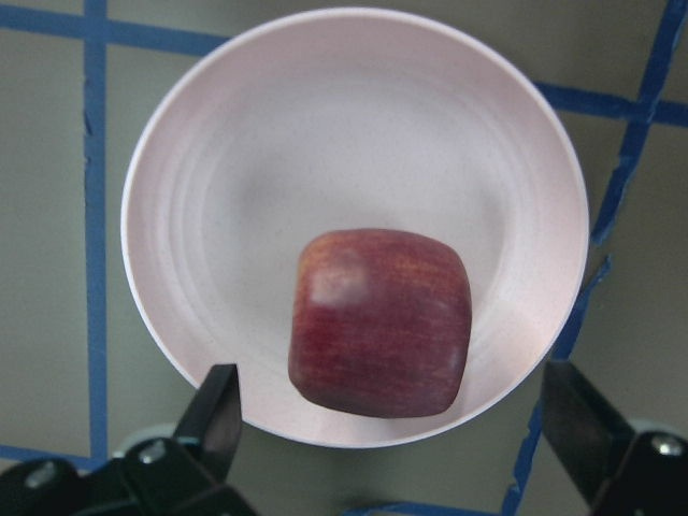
**Question:** For my lab report, what is the width of the apple (cm)? A rough figure will do.
**Answer:** 6

**Question:** Need to know the nearer one: the apple or the plate.
**Answer:** apple

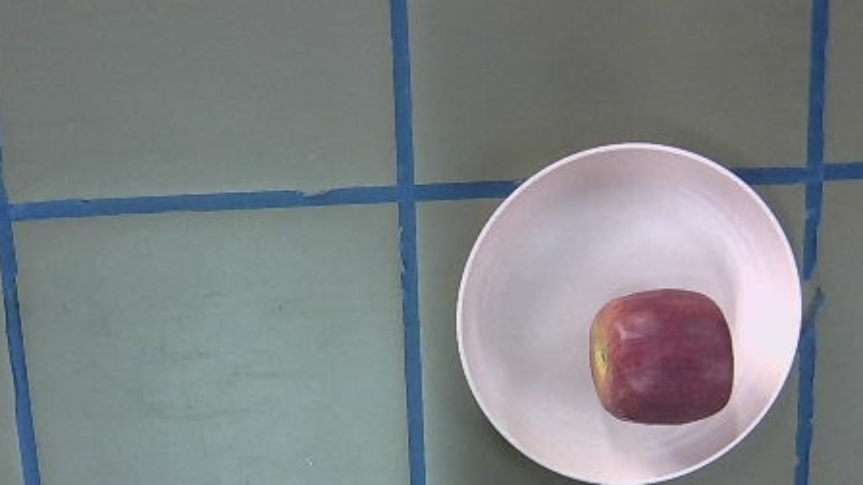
**Question:** For my lab report, what is the width of the bowl (cm)? A rough figure will do.
**Answer:** 19

